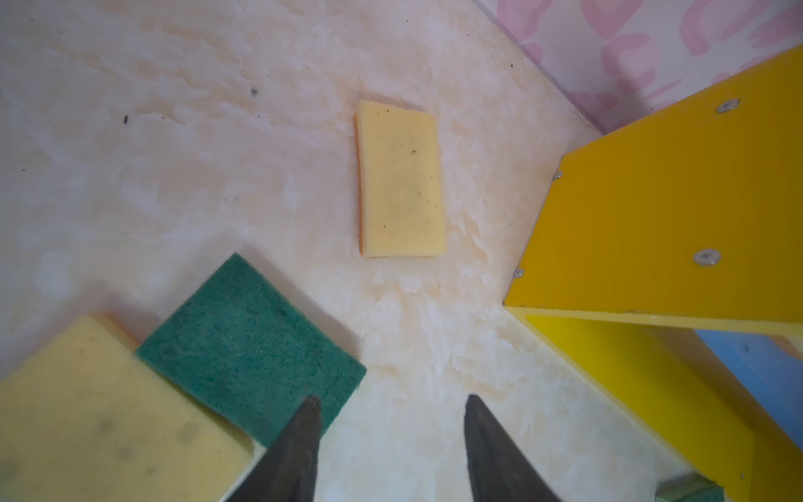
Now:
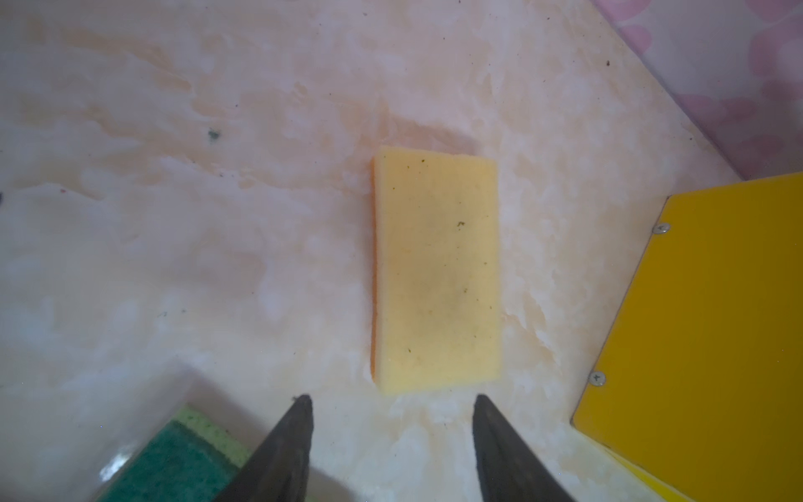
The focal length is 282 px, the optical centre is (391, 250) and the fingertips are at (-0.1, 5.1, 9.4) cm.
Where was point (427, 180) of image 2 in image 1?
[390, 123]
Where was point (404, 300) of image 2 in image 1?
[379, 195]
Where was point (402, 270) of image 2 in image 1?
[377, 176]
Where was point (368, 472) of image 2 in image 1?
[360, 320]
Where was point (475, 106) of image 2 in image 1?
[421, 87]
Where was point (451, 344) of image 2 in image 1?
[411, 226]
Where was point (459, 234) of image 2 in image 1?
[413, 158]
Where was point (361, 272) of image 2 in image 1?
[350, 185]
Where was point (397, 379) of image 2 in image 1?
[377, 244]
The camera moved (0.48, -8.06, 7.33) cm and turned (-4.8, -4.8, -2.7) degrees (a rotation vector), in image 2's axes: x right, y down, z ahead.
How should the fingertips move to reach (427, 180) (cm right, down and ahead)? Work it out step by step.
Same point in image 1: (390, 123)
Lens distortion: small, but non-square pixels can throw off triangulation
Estimated depth ≈ 14.4 cm
Right of the camera ≈ 1.8 cm
Down from the camera ≈ -3.3 cm
From the fingertips = (right, down, depth) - fingertips = (1.8, -3.3, 14.4) - (-0.1, 5.1, 9.4) = (1.9, -8.4, 5.0) cm
Between the fingers? no
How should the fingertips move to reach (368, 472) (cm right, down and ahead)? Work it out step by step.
Same point in image 1: (360, 320)
Lens distortion: small
Corrected for the turn = (360, 320) rotated by (4.8, 4.8, 2.7) degrees = (381, 294)
Shift in y = 294 - 472 = -178 px
Pixels from centre = 294 - 250 = 44 px
Depth = (focal length × move down - pixels from centre × move ahead) / shift = (282 × (-8.06) - 44 × 7.33) / (-178) = (-2272.92 - 322.52) / (-178) = -2595.44 / (-178) = 14.6 cm
Right of the camera ≈ -1.2 cm
Down from the camera ≈ 10.8 cm
From the fingertips = (right, down, depth) - fingertips = (-1.2, 10.8, 14.6) - (-0.1, 5.1, 9.4) = (-1.1, 5.7, 5.2) cm
Between the fingers? no
